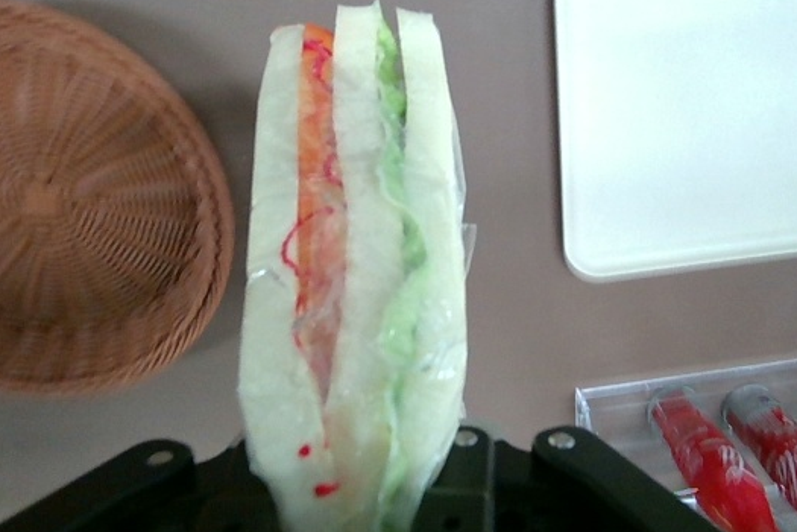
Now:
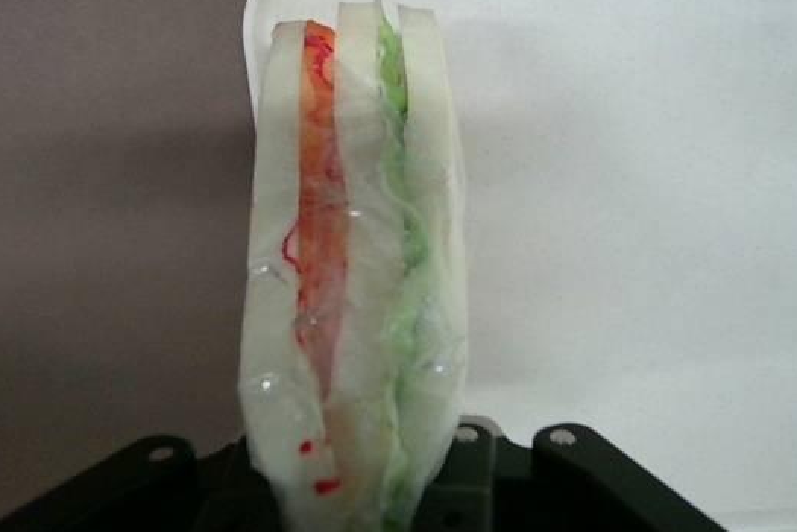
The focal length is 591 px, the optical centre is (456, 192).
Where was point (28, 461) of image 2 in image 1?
hidden
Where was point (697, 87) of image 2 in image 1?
[758, 22]
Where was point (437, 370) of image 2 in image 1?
moved
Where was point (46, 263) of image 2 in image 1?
hidden
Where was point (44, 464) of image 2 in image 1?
hidden
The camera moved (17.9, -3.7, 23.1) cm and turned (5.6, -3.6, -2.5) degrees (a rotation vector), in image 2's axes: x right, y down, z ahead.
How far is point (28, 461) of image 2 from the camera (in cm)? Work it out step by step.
Match in image 1: hidden, so can't triangulate
Depth by eye ≈ 25.6 cm
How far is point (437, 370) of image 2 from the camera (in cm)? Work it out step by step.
Match in image 1: it moved, so can't triangulate
Depth by eye ≈ 10.3 cm
